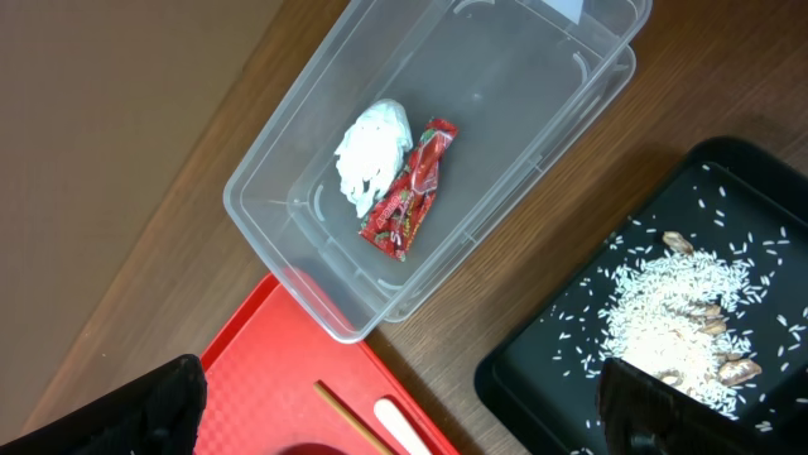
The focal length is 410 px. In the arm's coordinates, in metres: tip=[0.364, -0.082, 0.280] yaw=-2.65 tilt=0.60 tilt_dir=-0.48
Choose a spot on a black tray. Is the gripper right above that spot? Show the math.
Black tray: pixel (539, 400)
Going straight down, the gripper lands at: (518, 283)
Error right in the picture ≈ 0.017 m
Error up in the picture ≈ -0.100 m
Picture right, in the arm's axes = (cos(yaw), sin(yaw)) = (cos(-2.65), sin(-2.65)) = (-0.882, -0.472)
Picture up, in the arm's axes = (-sin(yaw), cos(yaw)) = (0.472, -0.882)
Move = error right × picture right + error up × picture up = 0.017 × (-0.882, -0.472) + (-0.100) × (0.472, -0.882) = (-0.062, 0.080) m
Goal = tip + move = (0.364, -0.082) + (-0.062, 0.080) = (0.302, -0.002) m
Length of the move = √((-0.062)² + 0.080²) = 0.101 m
Lined up (within 0.02 m)? 0.101 ≥ 0.02, so no
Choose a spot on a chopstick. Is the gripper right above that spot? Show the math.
Chopstick: pixel (321, 389)
Going straight down, the gripper lands at: (518, 283)
Error right in the picture ≈ -0.201 m
Error up in the picture ≈ -0.118 m
Picture right, in the arm's axes = (cos(yaw), sin(yaw)) = (cos(-2.65), sin(-2.65)) = (-0.882, -0.472)
Picture up, in the arm's axes = (-sin(yaw), cos(yaw)) = (0.472, -0.882)
Move = error right × picture right + error up × picture up = -0.201 × (-0.882, -0.472) + (-0.118) × (0.472, -0.882) = (0.122, 0.199) m
Goal = tip + move = (0.364, -0.082) + (0.122, 0.199) = (0.486, 0.117) m
Length of the move = √(0.122² + 0.199²) = 0.233 m
Lined up (within 0.02 m)? 0.233 ≥ 0.02, so no
